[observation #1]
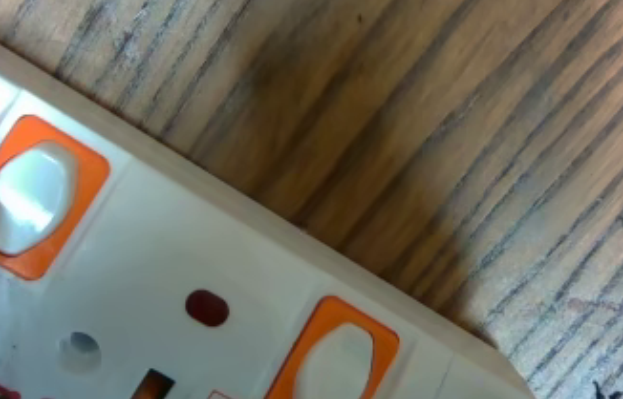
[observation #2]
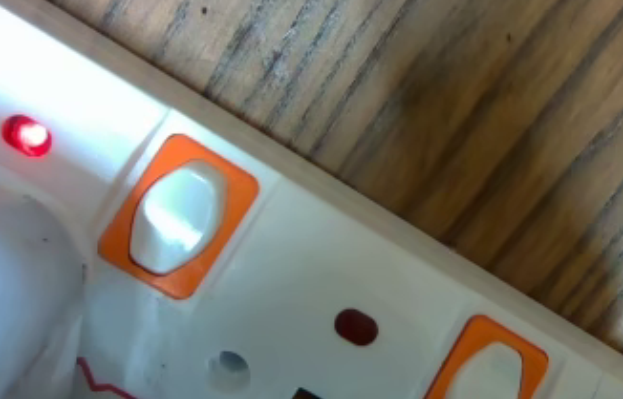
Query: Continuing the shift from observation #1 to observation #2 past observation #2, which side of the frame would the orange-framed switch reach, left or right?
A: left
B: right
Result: B
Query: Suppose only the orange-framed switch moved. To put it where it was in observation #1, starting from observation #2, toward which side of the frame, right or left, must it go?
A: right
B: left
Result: B
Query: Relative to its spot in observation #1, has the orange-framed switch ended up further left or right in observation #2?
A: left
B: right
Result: B
